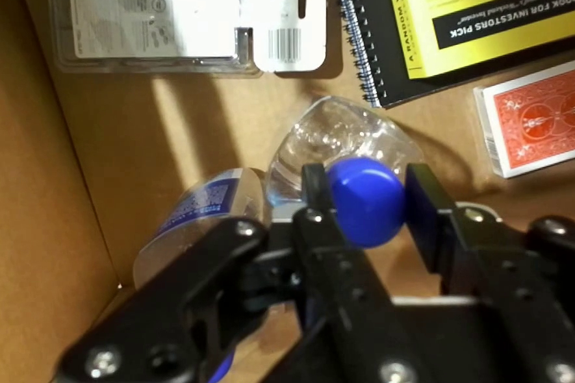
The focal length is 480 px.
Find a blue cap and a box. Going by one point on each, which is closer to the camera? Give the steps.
Blue cap: at (366, 185), depth ≈ 16.3 cm
Box: at (553, 113), depth ≈ 32.6 cm
Compare the depths: 16.3 < 32.6
Closer to the camera: blue cap
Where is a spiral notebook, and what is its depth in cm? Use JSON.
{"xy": [388, 88], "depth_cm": 32.6}
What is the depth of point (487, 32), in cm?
29.2
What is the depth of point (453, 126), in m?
0.34
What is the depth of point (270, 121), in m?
0.34
